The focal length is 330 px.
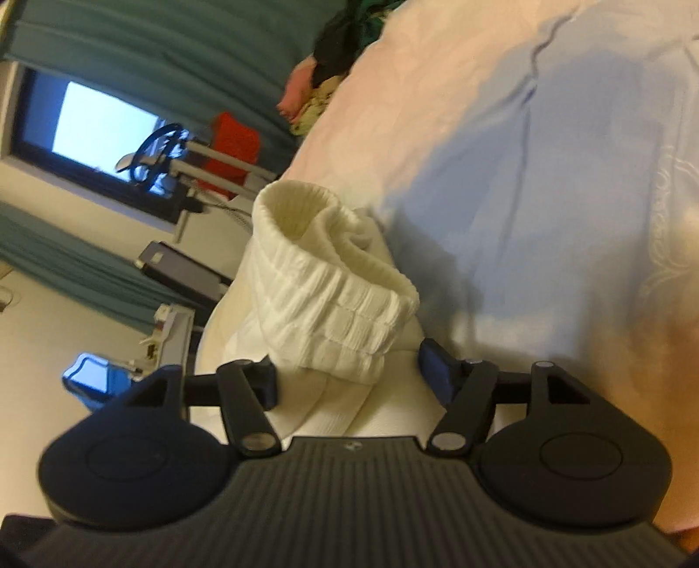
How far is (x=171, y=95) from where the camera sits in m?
1.148

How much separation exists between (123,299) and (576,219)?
8.043 feet

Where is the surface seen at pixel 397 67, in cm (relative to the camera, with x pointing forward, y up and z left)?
(31.0, 23.6, -4.6)

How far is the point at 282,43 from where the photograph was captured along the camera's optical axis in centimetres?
114.9

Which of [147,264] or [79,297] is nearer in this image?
[147,264]

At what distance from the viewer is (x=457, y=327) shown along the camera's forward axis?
16.9cm

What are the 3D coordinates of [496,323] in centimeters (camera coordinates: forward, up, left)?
(14.9, -2.3, -6.9)

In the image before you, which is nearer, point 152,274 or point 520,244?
point 520,244

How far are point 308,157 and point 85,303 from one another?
2343 millimetres

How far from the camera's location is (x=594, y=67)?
12.3cm

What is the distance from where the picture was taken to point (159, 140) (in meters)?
0.976

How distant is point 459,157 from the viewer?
20.5 centimetres

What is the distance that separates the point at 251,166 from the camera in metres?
1.140

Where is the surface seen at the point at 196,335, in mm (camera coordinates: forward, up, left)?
(1913, -388, 1043)

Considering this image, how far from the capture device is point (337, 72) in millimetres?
945

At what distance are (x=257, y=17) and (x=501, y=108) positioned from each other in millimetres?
1440

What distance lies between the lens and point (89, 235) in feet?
5.153

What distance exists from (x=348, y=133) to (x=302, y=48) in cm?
122.6

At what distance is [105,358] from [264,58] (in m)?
2.063

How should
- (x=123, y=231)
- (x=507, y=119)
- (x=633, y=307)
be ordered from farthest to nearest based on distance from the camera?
(x=123, y=231) → (x=507, y=119) → (x=633, y=307)

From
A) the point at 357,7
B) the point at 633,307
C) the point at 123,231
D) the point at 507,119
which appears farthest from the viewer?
the point at 123,231

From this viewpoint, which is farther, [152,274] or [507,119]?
[152,274]

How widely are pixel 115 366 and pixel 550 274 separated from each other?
2.321 m
